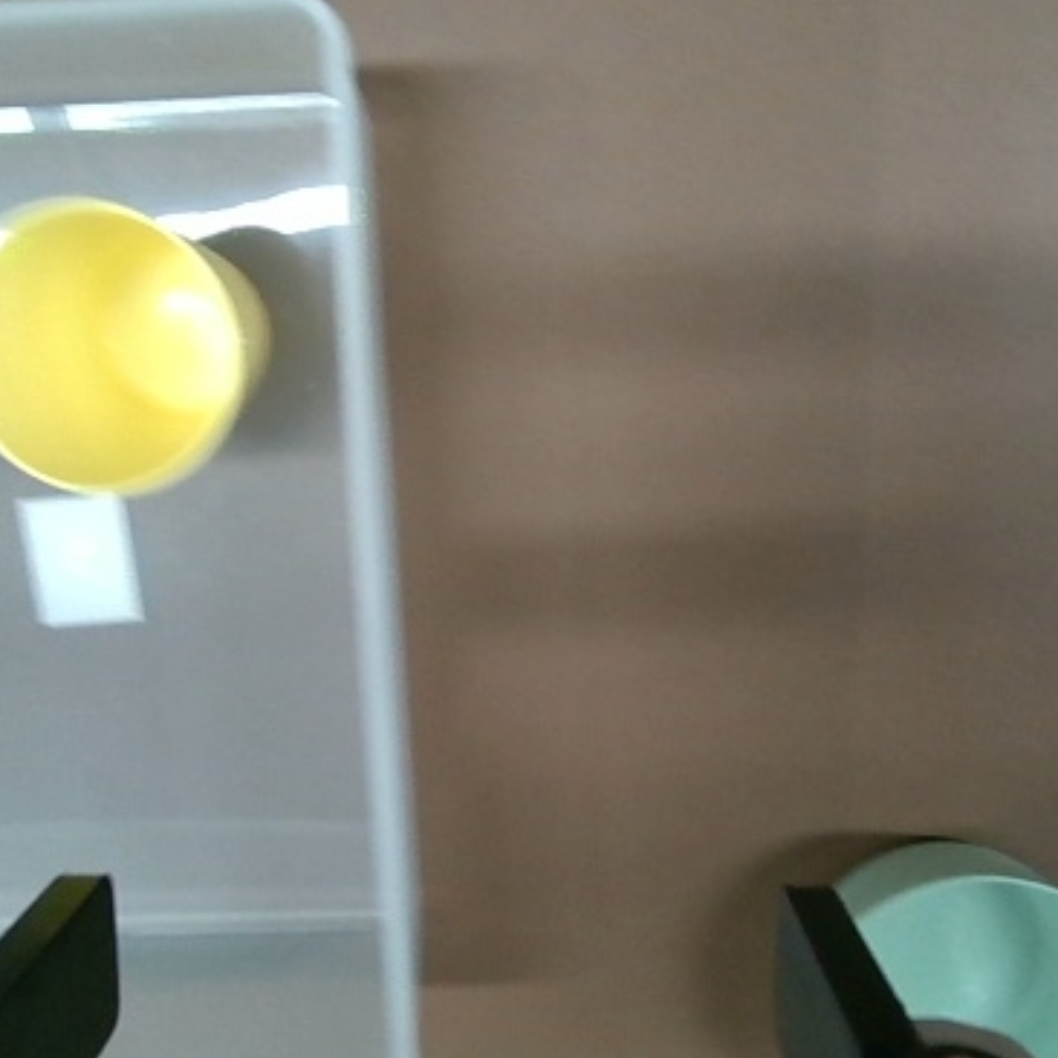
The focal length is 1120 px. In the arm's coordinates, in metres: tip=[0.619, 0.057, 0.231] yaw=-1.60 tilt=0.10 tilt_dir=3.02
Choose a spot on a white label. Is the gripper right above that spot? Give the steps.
White label: at (79, 539)
Where the gripper would land: (497, 575)
Error right in the image ≈ -0.147 m
Error up in the image ≈ 0.016 m
Image right, in the arm's axes = (cos(yaw), sin(yaw)) = (cos(-1.60), sin(-1.60)) = (-0.029, -1.000)
Image up, in the arm's axes = (-sin(yaw), cos(yaw)) = (1.000, -0.029)
Move = error right * image right + error up * image up = -0.147 * (-0.029, -1.000) + 0.016 * (1.000, -0.029) = (0.020, 0.147) m
New position = tip + move = (0.619, 0.057) + (0.020, 0.147) = (0.639, 0.204) m
Length of the move = sqrt(0.020^2 + 0.147^2) = 0.148 m
Lined up (within 0.02 m)? 0.148 >= 0.02, so no
